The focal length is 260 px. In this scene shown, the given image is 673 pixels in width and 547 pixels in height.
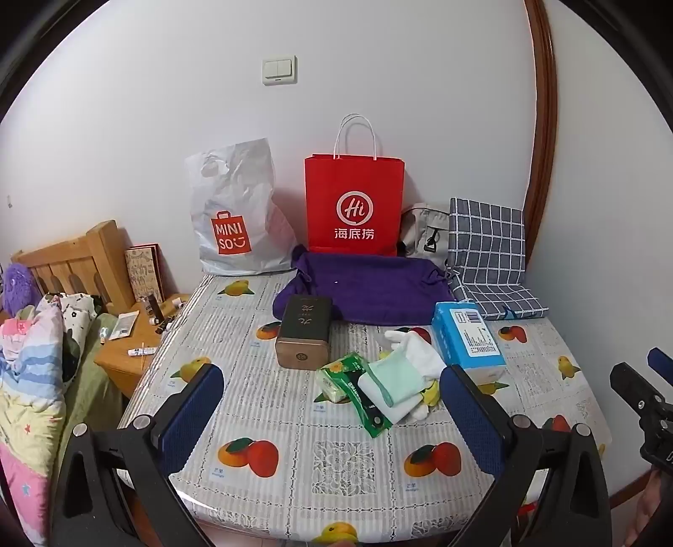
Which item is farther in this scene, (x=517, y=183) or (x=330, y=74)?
(x=517, y=183)

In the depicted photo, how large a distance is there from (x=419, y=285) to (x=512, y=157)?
1.756ft

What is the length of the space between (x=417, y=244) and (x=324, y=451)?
0.538 m

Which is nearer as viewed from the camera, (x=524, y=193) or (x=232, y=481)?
(x=232, y=481)

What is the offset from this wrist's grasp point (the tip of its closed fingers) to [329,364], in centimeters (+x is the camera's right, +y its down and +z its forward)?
(-0.4, 7.3, 24.9)

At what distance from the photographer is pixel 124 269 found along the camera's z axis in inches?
28.88

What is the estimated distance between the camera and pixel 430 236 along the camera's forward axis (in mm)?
624

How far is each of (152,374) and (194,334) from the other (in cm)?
12.3

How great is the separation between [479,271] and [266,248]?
1.729ft

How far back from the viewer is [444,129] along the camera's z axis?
56.0 cm

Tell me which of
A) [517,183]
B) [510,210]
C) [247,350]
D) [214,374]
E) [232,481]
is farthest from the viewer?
[517,183]

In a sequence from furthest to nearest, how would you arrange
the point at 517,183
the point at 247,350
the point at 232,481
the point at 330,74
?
the point at 517,183, the point at 330,74, the point at 247,350, the point at 232,481

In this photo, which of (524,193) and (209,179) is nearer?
(209,179)

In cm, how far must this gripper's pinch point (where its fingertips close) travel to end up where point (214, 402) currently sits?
6.3

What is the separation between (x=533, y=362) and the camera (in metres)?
0.395

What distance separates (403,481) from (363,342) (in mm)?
254

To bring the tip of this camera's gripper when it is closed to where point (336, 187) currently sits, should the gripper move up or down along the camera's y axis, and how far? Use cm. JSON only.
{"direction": "up", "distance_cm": 27.2}

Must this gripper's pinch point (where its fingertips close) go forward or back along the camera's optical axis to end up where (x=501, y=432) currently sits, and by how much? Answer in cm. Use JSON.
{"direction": "back", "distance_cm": 7.2}

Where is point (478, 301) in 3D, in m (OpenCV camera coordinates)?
(0.329, 0.022, 0.517)

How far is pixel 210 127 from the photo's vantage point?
0.554 m

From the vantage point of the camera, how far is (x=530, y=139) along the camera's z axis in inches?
20.95

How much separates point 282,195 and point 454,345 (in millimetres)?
573

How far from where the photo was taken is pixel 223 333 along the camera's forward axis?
0.463 meters

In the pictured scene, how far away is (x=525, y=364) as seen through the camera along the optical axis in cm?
39.2

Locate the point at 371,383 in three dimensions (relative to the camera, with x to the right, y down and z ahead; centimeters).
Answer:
(5.1, 12.1, 32.5)

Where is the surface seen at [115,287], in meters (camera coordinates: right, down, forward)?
(-0.808, -0.019, 0.709)

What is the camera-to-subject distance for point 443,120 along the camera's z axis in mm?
546
